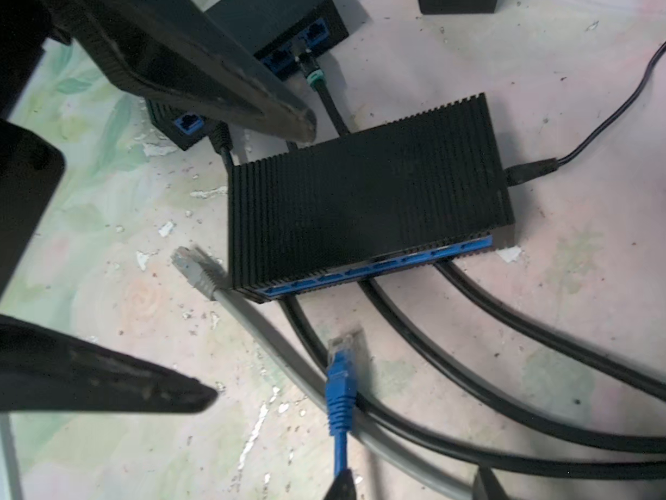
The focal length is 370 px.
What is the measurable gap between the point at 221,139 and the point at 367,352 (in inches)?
6.41

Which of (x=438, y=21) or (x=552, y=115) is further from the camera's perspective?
(x=438, y=21)

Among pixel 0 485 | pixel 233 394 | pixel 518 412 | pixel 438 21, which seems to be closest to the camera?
pixel 518 412

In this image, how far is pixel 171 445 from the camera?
221 millimetres

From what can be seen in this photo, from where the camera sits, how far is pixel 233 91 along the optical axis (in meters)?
0.11

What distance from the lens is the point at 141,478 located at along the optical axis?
222mm

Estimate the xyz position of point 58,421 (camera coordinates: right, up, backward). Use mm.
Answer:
(-166, -101, -262)

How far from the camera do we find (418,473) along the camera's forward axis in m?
0.15

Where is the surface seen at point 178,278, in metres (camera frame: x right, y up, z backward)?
(-0.095, -0.018, -0.260)

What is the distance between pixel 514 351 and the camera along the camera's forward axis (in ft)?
0.51

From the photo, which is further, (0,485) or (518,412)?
(0,485)

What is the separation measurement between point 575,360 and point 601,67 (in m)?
0.15

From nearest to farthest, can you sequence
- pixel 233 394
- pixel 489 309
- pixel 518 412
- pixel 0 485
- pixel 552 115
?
pixel 518 412
pixel 489 309
pixel 552 115
pixel 233 394
pixel 0 485

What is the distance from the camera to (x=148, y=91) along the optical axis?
5.36 inches

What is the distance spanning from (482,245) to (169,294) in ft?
0.65

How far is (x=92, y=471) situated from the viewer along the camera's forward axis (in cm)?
23.8

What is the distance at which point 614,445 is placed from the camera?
0.12m

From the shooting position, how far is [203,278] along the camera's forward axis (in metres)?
0.24

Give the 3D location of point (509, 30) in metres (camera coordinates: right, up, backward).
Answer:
(0.108, 0.125, -0.216)

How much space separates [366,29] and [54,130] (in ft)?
0.92

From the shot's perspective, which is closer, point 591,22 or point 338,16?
point 591,22

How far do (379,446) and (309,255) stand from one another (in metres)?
0.09
